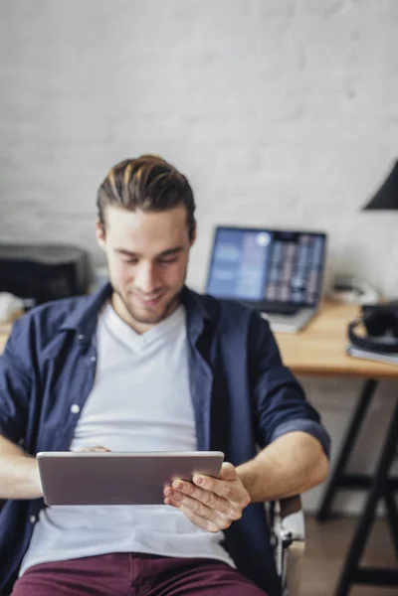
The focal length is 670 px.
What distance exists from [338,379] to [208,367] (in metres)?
1.09

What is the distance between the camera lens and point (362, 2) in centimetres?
208

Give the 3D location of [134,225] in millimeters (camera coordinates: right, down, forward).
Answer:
(-124, -140, 1287)

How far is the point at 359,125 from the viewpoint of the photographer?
2.17m

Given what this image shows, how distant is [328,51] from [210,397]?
4.31ft

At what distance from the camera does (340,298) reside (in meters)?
2.24

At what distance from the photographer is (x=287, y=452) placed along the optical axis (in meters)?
1.27

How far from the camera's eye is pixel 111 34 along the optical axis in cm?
213

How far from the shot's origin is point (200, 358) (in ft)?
4.55

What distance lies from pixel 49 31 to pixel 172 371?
1.34 meters

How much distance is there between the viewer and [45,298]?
204 centimetres

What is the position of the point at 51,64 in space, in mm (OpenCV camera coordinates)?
(-481, -763, 2166)

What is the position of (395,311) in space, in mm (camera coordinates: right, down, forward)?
(542, 37, 1836)

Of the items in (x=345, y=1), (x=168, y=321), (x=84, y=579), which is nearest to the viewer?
(x=84, y=579)

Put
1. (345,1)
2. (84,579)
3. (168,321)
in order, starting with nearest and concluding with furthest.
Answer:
(84,579)
(168,321)
(345,1)

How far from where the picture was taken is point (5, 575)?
127 cm

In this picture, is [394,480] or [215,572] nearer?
[215,572]

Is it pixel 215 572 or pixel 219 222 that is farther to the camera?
pixel 219 222

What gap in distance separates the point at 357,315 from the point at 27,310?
1.03 meters

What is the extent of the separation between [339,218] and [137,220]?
1.14 metres

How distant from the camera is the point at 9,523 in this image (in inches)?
51.2

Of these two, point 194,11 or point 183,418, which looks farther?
point 194,11

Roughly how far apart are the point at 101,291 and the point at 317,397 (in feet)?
3.86
